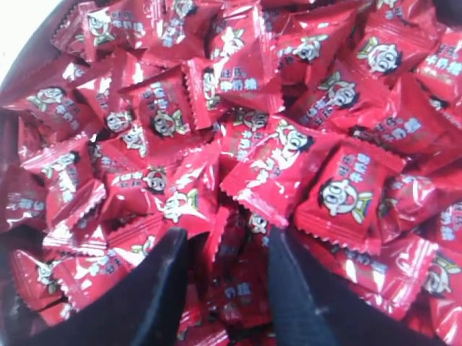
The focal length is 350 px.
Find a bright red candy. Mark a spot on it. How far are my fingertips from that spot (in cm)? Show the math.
Where the fingertips would meet: at (227, 251), depth ≈ 12.0 cm
Bright red candy: at (284, 162), depth ≈ 12.6 cm
Ahead = object depth - fingertip depth = 12.6 - 12.0 = 0.6 cm
Right of the fingertips ≈ 2.0 cm
Down from the fingertips ≈ -3.0 cm
Straight-line distance = sqrt(ahead^2 + right^2 + down^2) = sqrt(0.6^2 + 2.0^2 + (-3.0)^2) = 3.7 cm
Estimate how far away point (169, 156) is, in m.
0.156
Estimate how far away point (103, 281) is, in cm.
14.0
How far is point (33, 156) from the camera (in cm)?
16.4
